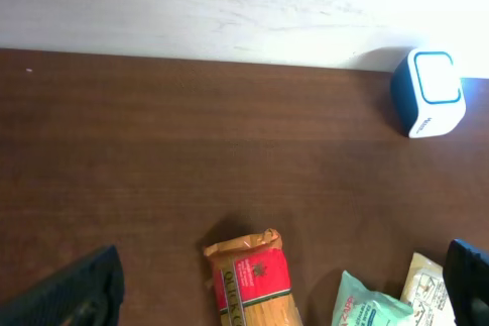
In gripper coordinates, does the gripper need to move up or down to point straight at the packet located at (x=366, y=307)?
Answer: down
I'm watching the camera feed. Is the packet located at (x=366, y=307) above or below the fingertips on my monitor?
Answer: below
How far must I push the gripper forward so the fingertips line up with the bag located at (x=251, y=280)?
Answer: 0.171 m
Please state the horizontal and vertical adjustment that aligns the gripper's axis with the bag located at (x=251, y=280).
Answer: 0.035 m to the left; 0.201 m down
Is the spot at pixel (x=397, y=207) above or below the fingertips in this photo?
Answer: above
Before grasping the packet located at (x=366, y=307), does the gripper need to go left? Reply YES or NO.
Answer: NO
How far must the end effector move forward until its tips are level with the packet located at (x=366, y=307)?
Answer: 0.172 m
